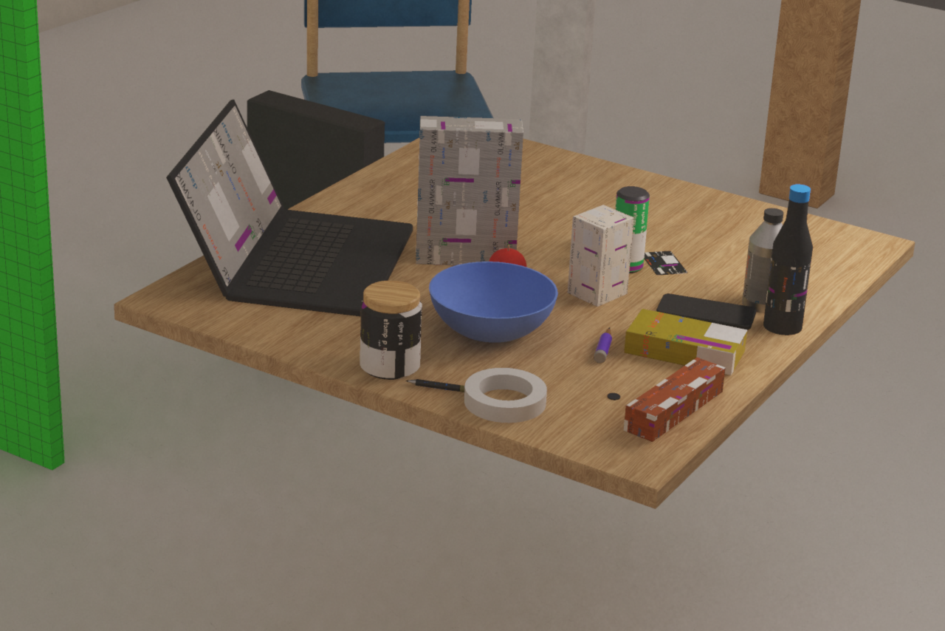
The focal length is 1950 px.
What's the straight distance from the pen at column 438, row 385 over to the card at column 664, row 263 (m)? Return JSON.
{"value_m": 0.58}
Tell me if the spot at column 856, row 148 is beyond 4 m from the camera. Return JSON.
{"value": true}
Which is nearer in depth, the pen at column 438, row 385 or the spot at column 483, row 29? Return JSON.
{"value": "pen at column 438, row 385"}
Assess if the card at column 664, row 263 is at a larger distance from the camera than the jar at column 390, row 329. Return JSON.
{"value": true}
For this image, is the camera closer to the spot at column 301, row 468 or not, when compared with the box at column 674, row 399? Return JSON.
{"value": false}
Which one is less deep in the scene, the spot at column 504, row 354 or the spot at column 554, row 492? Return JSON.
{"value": "spot at column 504, row 354"}
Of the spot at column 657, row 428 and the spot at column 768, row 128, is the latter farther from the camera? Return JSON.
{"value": true}
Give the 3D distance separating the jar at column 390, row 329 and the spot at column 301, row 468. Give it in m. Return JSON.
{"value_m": 1.41}
